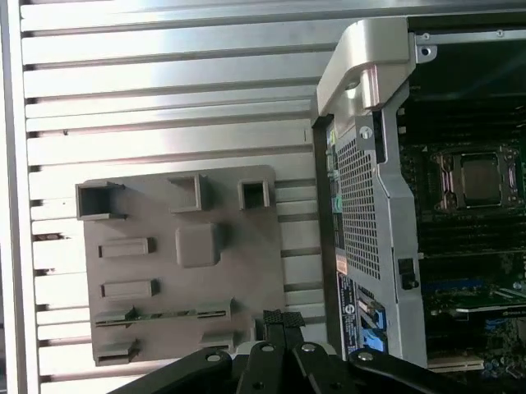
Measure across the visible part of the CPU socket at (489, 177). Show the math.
True size ≈ 8.4 cm
Opposite edges: (442, 181), (515, 175)
Size in pixels = sqrt((515 - 442)^2 + (181 - 175)^2) = 73 px
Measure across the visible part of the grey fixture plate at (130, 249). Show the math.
True size ≈ 21.5 cm
Opposite edges: (87, 273), (280, 255)
Size in pixels = sqrt((280 - 87)^2 + (273 - 255)^2) = 194 px
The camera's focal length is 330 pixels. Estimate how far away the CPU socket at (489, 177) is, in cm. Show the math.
Distance = focal length * true size / size in pixels = 330 * 8.4 / 73 = 38.0 cm
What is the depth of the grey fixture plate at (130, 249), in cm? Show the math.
Distance = focal length * true size / size in pixels = 330 * 21.5 / 194 = 36.6 cm
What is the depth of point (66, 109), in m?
0.376
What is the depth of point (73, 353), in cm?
36.5
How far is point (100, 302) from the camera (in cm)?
35.7
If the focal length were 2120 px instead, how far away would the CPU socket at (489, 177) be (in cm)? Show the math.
Distance = focal length * true size / size in pixels = 2120 * 8.4 / 73 = 243.9 cm
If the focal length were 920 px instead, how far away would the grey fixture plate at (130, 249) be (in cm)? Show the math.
Distance = focal length * true size / size in pixels = 920 * 21.5 / 194 = 102.0 cm
